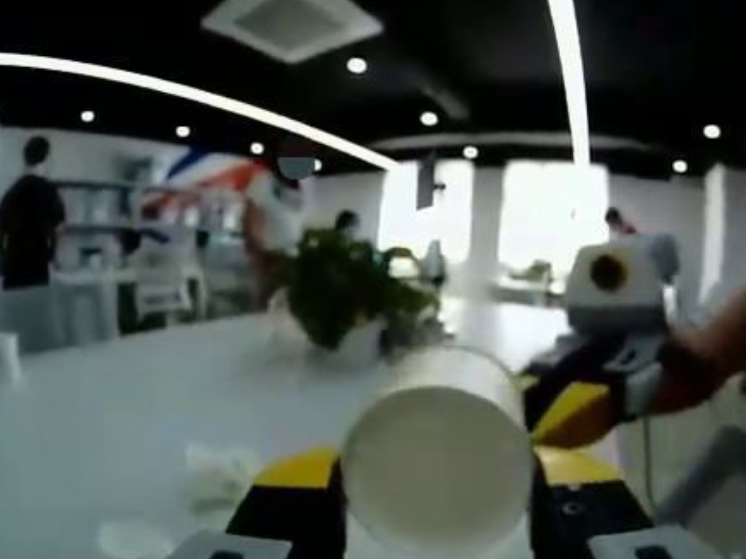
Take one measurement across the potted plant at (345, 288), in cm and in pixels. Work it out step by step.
Actual span: about 26.5 cm
Edge pixels: (300, 324), (395, 249)
Span in the image = sqrt((395 - 300)^2 + (324 - 249)^2) = 121 px
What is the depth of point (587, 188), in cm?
485.6
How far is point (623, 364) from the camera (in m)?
0.196
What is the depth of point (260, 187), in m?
1.487
